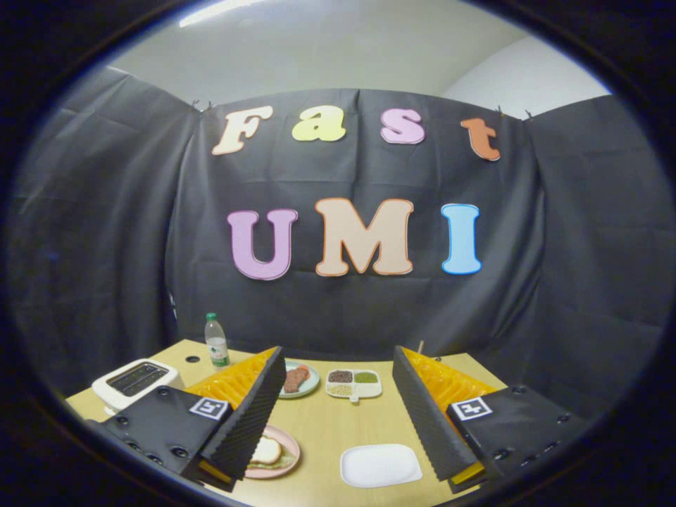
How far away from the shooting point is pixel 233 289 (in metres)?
0.911

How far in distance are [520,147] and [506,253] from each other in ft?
2.248

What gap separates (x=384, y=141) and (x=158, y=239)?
1161 millimetres

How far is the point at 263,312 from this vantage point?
902mm

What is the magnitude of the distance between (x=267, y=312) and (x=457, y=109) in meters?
1.480

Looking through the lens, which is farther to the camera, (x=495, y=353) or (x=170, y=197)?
(x=170, y=197)

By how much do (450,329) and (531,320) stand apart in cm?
45.9

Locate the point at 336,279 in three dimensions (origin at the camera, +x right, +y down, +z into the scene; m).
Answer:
(-0.004, 0.116, 0.880)

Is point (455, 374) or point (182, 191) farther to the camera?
point (182, 191)

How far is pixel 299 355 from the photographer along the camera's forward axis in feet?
2.920

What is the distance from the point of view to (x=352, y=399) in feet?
1.630

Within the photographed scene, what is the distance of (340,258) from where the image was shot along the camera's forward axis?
2.888 feet

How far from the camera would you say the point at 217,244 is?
0.919 metres

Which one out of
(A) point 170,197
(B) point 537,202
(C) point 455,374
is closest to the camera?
(C) point 455,374

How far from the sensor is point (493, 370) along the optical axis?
0.783 m

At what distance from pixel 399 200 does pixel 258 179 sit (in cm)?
60.6

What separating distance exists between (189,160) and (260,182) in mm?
483

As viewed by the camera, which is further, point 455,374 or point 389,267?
point 389,267

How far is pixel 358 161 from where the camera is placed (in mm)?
893

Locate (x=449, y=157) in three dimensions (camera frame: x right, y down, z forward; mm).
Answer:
(487, -497, 859)

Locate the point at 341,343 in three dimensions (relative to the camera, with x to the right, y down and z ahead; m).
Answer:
(0.013, 0.421, 0.874)

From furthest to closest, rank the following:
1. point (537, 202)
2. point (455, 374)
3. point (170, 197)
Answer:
point (170, 197) → point (537, 202) → point (455, 374)

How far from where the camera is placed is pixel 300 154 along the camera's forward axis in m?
0.915
